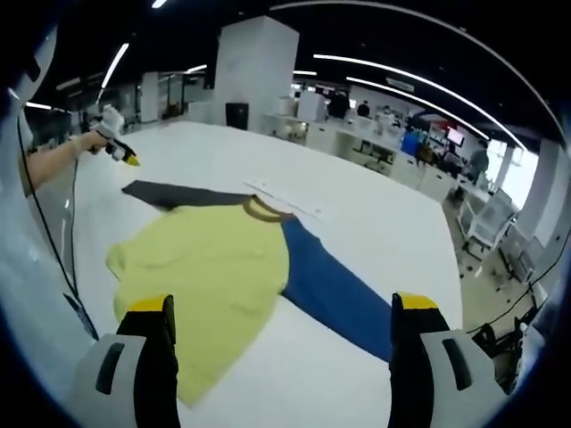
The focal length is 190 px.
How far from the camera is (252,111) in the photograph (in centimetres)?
268.2

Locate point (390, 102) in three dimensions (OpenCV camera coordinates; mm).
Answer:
(3723, -3828, 4908)

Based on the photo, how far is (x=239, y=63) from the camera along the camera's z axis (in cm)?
233.6

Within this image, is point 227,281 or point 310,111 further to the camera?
point 310,111

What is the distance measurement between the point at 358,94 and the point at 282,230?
7.033 metres

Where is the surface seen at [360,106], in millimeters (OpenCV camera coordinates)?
(2774, -3795, 5487)

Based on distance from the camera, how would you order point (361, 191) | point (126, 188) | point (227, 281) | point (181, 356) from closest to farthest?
point (181, 356), point (227, 281), point (126, 188), point (361, 191)

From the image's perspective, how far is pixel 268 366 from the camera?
0.634 feet

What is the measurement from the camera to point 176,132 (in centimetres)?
119.3

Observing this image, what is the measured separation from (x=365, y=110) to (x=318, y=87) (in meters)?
2.131

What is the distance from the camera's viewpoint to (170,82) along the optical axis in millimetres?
4435

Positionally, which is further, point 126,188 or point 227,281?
point 126,188

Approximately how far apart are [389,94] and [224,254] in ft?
23.546

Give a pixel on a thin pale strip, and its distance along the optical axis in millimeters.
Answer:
(285, 198), 554 millimeters

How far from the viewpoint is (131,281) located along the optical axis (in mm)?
248

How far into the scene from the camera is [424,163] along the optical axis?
163.3 centimetres

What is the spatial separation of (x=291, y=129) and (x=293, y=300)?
3.298 m

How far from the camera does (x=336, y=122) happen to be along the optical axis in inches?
106.76
